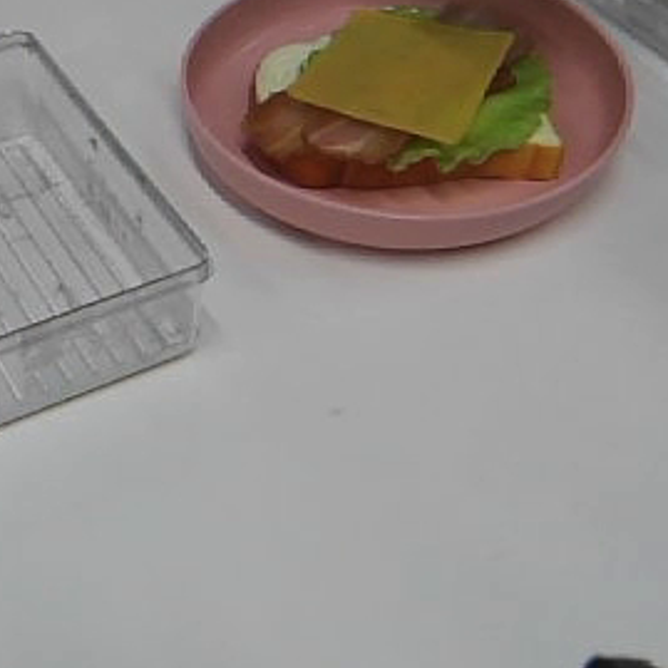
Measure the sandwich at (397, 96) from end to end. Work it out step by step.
Physical size ≈ 13.6 cm
Endpoints: (253, 103), (553, 89)
Size in the image = √((553 − 253)² + (103 − 89)²) = 300 px
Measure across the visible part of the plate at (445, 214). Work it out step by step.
Physical size ≈ 20.2 cm
Endpoints: (185, 104), (631, 104)
Size in the image = 631 − 185 = 446 px
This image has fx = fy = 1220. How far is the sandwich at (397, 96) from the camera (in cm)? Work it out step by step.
Distance = focal length × physical size ÷ size in the image = 1220 × 13.6 ÷ 300 = 55.3 cm
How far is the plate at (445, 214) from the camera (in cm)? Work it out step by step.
Distance = focal length × physical size ÷ size in the image = 1220 × 20.2 ÷ 446 = 55.3 cm
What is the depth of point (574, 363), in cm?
48.9
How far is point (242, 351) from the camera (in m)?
0.501
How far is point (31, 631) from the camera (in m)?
0.417
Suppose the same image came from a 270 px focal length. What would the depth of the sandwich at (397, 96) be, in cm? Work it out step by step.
Distance = focal length × physical size ÷ size in the image = 270 × 13.6 ÷ 300 = 12.2 cm
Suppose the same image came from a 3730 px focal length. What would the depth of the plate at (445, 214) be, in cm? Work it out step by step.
Distance = focal length × physical size ÷ size in the image = 3730 × 20.2 ÷ 446 = 168.9 cm
